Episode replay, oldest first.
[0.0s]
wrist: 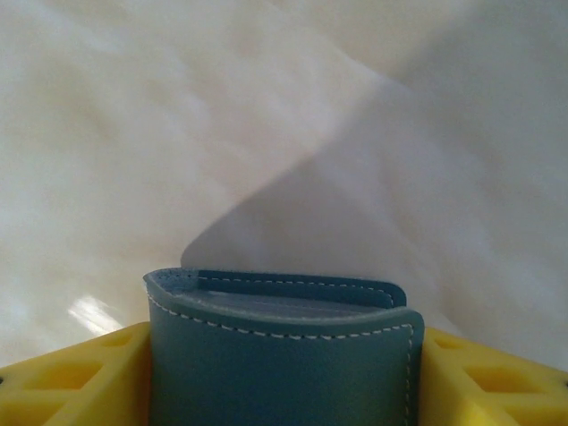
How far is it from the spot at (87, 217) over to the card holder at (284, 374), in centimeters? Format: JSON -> {"result_cm": 7.1}
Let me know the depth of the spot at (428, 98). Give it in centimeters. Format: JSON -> {"result_cm": 10.1}
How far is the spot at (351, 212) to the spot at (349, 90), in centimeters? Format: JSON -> {"result_cm": 3.4}
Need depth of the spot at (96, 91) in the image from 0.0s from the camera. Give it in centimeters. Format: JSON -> {"result_cm": 9.6}
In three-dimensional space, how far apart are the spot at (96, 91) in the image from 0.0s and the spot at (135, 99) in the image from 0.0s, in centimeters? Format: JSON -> {"result_cm": 1.1}
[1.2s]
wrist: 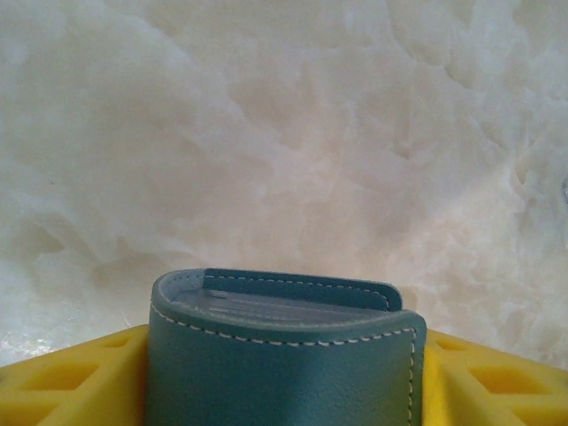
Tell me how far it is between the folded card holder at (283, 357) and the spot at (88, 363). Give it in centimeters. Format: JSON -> {"result_cm": 4.0}
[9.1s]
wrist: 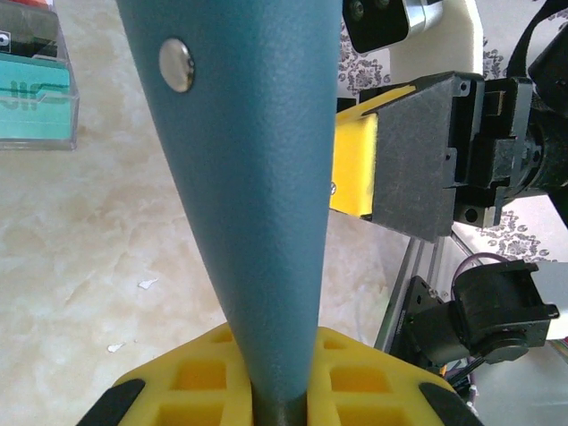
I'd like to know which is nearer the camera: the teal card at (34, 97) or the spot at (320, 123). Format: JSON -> {"result": "spot at (320, 123)"}
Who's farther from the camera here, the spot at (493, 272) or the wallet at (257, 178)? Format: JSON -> {"result": "spot at (493, 272)"}
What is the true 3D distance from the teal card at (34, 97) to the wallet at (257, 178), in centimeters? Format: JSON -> {"result_cm": 29.4}
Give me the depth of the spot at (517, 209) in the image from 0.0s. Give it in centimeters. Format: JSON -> {"result_cm": 10.4}
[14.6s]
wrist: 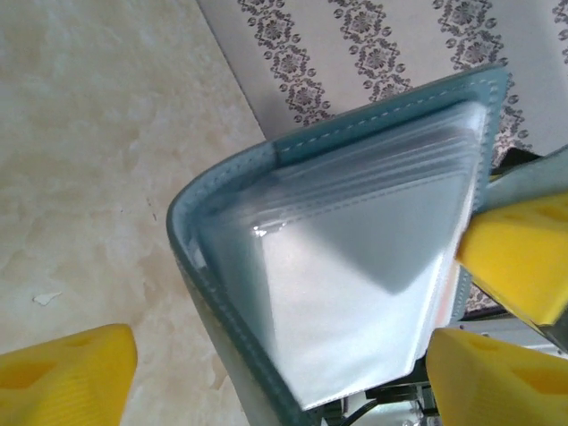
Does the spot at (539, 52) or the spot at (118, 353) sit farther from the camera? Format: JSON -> {"result": "spot at (539, 52)"}
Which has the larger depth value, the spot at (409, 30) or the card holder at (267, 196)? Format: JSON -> {"result": "spot at (409, 30)"}
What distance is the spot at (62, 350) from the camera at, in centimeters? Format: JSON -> {"result_cm": 7.4}
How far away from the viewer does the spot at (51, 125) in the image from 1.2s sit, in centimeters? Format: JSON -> {"result_cm": 10.6}
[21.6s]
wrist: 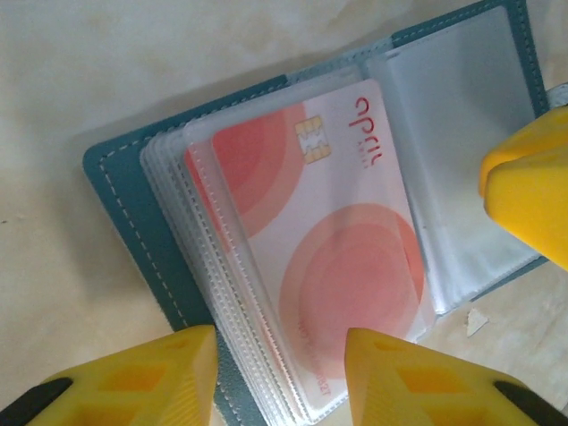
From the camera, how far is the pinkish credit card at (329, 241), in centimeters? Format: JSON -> {"result_cm": 10.1}
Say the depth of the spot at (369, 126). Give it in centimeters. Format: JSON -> {"result_cm": 10.3}
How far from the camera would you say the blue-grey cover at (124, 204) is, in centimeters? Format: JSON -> {"result_cm": 8.3}
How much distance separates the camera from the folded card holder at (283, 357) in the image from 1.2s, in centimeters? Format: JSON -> {"result_cm": 6.2}
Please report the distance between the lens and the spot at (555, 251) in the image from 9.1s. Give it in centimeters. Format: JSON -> {"result_cm": 60.3}
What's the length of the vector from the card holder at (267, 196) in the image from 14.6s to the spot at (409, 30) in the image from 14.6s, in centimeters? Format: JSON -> {"result_cm": 56.6}
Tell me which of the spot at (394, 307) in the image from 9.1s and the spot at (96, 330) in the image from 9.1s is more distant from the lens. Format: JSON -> {"result": "spot at (394, 307) in the image from 9.1s"}
